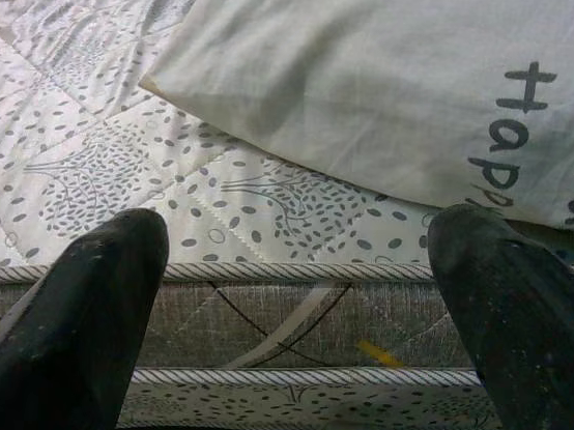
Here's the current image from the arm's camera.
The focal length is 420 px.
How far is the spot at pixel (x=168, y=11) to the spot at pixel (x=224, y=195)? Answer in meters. 0.293
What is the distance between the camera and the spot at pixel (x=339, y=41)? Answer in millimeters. 213
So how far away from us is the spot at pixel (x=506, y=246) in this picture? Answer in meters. 0.075
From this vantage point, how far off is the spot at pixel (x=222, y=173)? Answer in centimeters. 27.7
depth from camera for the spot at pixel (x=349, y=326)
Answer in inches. 9.2
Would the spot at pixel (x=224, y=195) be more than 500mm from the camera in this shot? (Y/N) N
